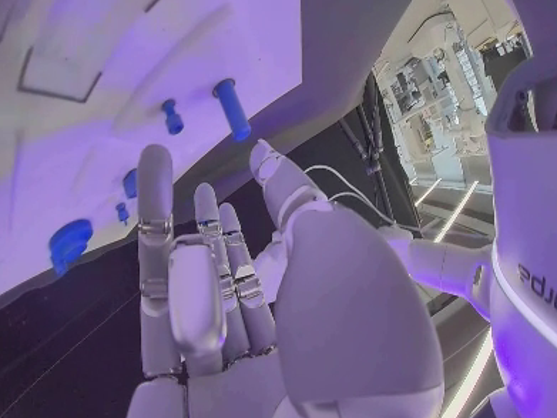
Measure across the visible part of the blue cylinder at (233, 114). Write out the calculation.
Real span ≈ 4.5 cm
Edges: (222, 82), (242, 138)
Span in pixels = sqrt((242 - 222)^2 + (138 - 82)^2) = 59 px
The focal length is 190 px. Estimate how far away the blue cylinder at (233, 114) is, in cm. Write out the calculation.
Distance from the camera = focal length * real span / span in pixels = 190 * 4.5 / 59 = 14.5 cm
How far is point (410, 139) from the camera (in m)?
2.979
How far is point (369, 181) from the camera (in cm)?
67.4
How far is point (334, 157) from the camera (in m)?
0.660
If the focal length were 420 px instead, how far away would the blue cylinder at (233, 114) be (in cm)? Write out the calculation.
Distance from the camera = focal length * real span / span in pixels = 420 * 4.5 / 59 = 32.0 cm
